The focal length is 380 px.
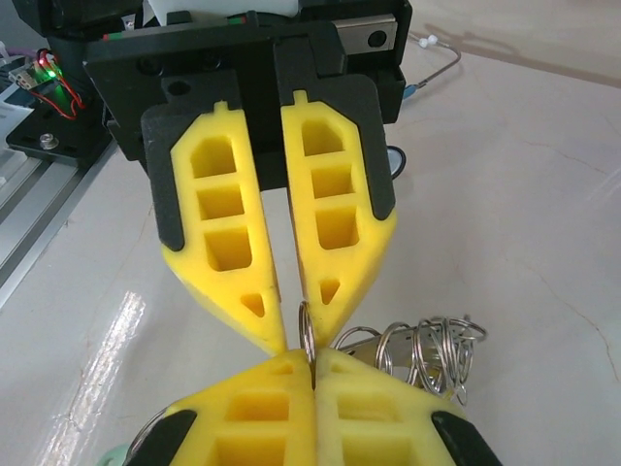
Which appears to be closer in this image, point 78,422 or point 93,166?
point 78,422

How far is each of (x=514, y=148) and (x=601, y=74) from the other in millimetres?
299

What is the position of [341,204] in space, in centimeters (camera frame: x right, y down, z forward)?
(0.8, -0.7, 9.6)

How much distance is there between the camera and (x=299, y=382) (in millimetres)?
73

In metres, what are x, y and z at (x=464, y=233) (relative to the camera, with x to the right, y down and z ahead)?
(0.133, 0.000, 0.326)

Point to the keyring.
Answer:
(306, 332)

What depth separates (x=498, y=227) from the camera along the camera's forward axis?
1.101 feet

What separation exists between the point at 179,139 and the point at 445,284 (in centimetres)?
24.6

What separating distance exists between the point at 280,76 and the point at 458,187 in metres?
0.30

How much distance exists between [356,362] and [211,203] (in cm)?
5.3

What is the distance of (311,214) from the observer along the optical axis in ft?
0.31

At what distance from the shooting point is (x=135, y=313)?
0.24 m

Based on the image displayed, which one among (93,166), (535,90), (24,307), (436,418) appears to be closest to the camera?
(436,418)

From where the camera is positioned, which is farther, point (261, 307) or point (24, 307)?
point (24, 307)

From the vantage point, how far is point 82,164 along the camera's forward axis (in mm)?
305

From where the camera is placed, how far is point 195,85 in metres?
0.10

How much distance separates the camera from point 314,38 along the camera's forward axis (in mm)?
108

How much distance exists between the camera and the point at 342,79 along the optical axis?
105 millimetres
